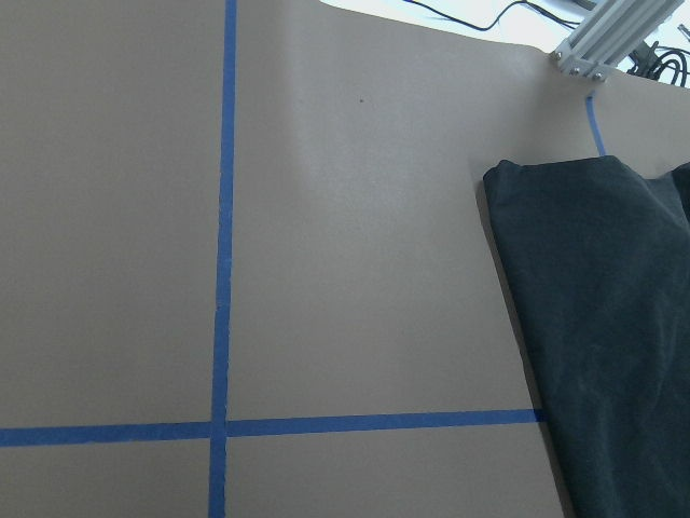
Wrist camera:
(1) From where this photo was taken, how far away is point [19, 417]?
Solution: 11.2 inches
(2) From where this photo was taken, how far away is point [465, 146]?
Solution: 19.0 inches
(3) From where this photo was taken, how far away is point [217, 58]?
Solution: 16.9 inches
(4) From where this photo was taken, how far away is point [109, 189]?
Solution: 13.9 inches
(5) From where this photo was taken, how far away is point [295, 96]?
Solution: 17.3 inches
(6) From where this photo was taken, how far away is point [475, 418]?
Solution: 14.6 inches
